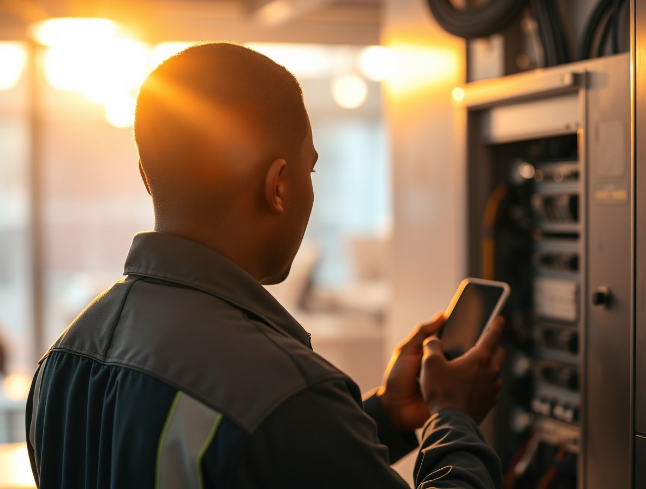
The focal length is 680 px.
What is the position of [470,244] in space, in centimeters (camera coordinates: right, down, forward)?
(44, 0, 200)

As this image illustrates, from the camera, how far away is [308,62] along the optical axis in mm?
7211

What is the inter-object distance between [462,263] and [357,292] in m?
4.89

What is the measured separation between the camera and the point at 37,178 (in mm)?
5324

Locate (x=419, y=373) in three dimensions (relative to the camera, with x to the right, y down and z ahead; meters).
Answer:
(0.20, 0.27, 1.40)

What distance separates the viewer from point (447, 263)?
2135mm

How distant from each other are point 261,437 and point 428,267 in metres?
1.56

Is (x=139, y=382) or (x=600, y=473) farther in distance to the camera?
(x=600, y=473)

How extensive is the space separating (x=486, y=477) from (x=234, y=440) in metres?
0.42

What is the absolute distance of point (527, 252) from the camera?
1.95 meters

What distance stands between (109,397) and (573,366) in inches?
50.5

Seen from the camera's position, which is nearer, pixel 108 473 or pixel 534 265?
pixel 108 473

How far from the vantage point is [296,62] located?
22.9ft

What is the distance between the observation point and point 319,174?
7852 mm

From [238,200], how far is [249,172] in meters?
0.04

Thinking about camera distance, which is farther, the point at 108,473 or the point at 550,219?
the point at 550,219

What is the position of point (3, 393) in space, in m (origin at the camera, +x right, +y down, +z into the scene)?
(-2.38, 1.11, 5.04)

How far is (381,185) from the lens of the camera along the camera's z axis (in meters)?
8.10

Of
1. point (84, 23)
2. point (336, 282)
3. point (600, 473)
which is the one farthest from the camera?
point (336, 282)

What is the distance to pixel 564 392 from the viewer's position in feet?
5.87

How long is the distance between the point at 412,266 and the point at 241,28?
10.7 feet

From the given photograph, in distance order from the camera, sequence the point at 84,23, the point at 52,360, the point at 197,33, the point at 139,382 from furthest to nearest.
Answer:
the point at 197,33 → the point at 84,23 → the point at 52,360 → the point at 139,382

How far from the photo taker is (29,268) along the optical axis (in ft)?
17.3
